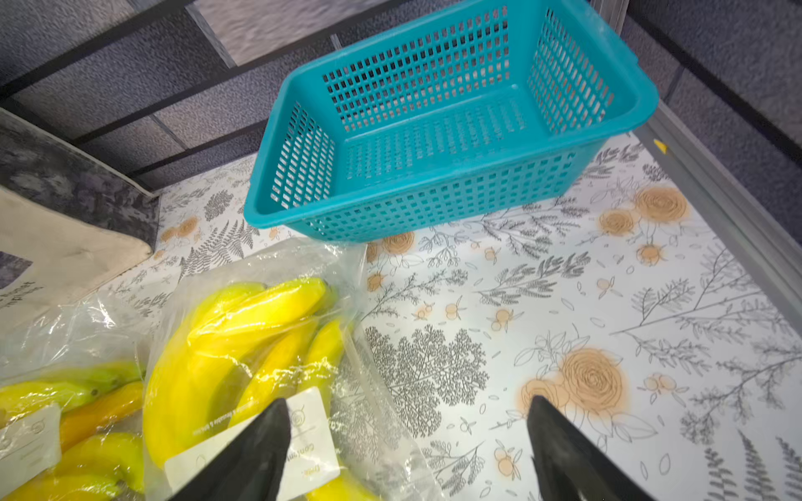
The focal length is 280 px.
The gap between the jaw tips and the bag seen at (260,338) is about 0.184 m.
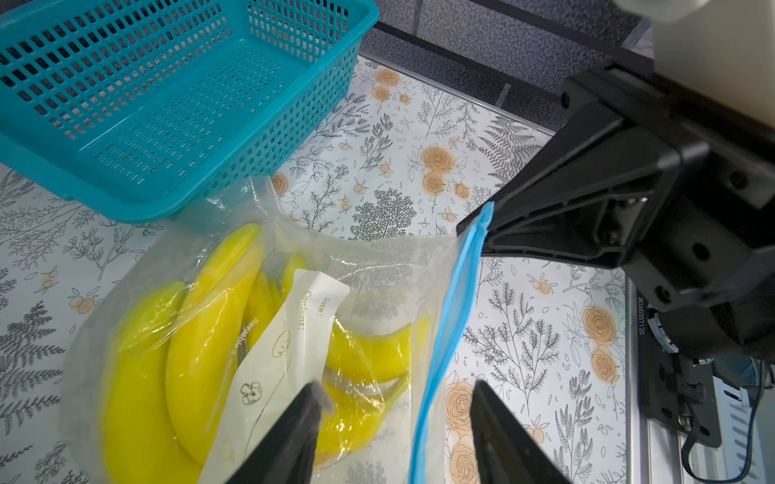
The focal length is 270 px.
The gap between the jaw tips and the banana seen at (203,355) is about 0.138 m.
